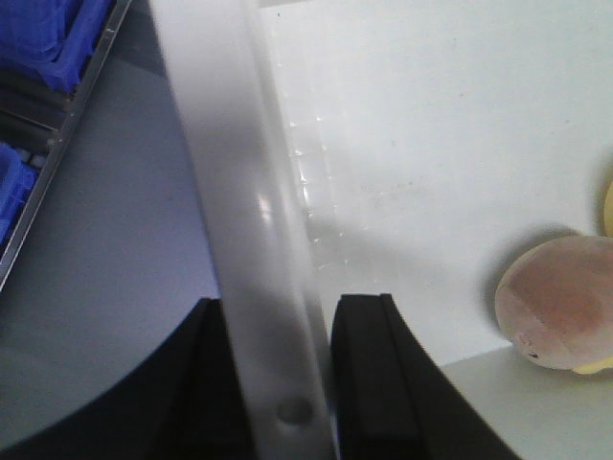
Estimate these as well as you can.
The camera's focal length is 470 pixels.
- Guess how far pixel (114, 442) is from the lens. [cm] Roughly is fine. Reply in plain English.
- Its depth is about 6 centimetres.
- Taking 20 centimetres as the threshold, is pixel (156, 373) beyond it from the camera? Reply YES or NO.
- NO
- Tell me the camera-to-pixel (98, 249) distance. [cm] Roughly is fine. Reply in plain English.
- Around 97 centimetres.
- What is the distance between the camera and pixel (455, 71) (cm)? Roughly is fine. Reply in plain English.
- 30 centimetres, roughly.
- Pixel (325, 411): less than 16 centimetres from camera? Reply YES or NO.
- YES
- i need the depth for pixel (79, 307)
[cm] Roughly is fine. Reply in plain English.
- Around 96 centimetres.
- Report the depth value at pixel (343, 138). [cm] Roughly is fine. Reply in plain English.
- 29 centimetres.
